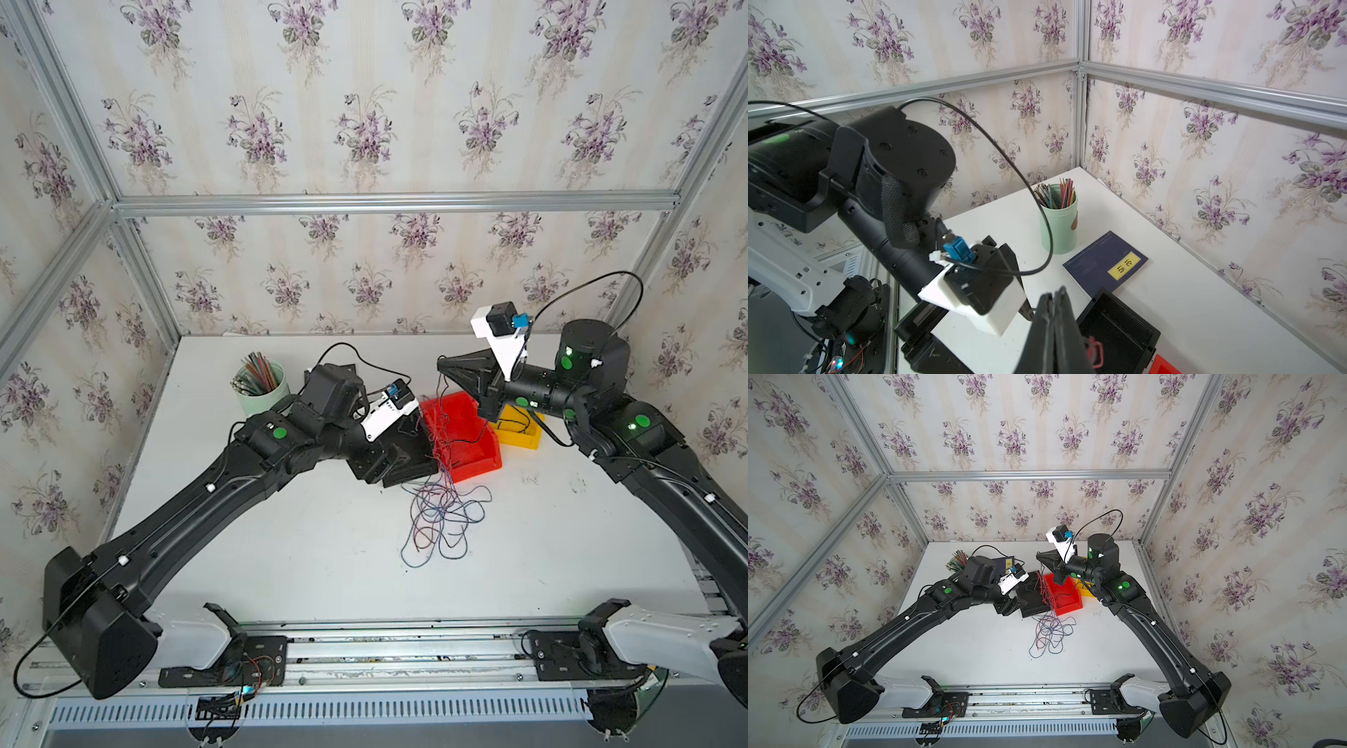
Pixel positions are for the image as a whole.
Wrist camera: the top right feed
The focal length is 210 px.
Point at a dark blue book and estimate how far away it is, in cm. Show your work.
Position in the image: (1103, 261)
Endpoints: (1091, 244), (1122, 283)
Size in pixels = sqrt((1122 - 1091)**2 + (283 - 244)**2) = 50 px
Actual size ~ 12.2 cm
Depth = focal length * actual size / size in pixels = 210 * 12.2 / 50 = 51.2 cm
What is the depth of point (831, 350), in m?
0.435
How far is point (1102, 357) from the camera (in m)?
0.389
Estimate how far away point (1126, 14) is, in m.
0.565
